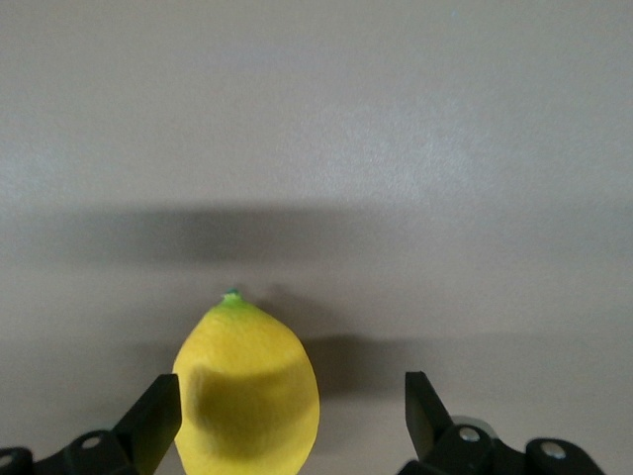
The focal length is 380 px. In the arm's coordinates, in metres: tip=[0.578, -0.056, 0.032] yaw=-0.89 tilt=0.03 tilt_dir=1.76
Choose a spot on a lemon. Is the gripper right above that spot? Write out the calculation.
Lemon: at (249, 385)
Going straight down, the gripper lands at: (293, 378)
Offset right in the image ~ -0.016 m
Offset up in the image ~ 0.003 m
Image right, in the arm's axes = (cos(yaw), sin(yaw)) = (cos(-0.89), sin(-0.89)) = (0.629, -0.777)
Image up, in the arm's axes = (-sin(yaw), cos(yaw)) = (0.777, 0.629)
Move = offset right * image right + offset up * image up = -0.016 * (0.629, -0.777) + 0.003 * (0.777, 0.629) = (-0.008, 0.014) m
Target = tip + move = (0.578, -0.056) + (-0.008, 0.014) = (0.570, -0.042) m
Distance to move = sqrt((-0.008)**2 + 0.014**2) = 0.016 m
Lined up (within 0.02 m)? 0.016 < 0.02, so yes
